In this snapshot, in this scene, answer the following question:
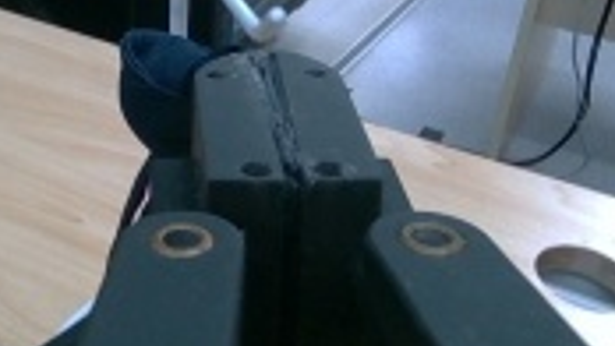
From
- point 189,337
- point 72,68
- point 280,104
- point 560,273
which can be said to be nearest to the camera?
point 189,337

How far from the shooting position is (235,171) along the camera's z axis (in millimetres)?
82

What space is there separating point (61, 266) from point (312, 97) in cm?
31.6

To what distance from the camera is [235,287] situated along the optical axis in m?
0.066

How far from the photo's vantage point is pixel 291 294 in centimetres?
8.5

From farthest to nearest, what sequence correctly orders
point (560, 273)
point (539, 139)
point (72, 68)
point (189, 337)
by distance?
point (539, 139)
point (72, 68)
point (560, 273)
point (189, 337)

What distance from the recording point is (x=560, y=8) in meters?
1.459

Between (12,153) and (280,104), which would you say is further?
(12,153)

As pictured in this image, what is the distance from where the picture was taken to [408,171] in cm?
48.7

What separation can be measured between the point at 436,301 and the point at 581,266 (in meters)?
0.393

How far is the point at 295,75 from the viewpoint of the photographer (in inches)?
4.28

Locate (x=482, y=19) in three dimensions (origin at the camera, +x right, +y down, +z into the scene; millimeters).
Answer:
(495, -446, 2260)

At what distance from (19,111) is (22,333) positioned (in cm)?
19.8

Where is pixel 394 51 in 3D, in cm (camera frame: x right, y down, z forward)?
(22.2, -32.3, 204.5)

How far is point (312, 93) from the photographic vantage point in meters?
0.102

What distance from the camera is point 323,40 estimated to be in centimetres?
206.7

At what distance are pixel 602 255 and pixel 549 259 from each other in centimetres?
3.1

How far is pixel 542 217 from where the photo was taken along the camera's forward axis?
0.464 m

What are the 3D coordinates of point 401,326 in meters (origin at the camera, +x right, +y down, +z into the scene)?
(0.007, 0.013, 0.068)

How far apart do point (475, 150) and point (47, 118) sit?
1305 millimetres

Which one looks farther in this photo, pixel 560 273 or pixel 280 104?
pixel 560 273

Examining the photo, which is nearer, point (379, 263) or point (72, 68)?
point (379, 263)
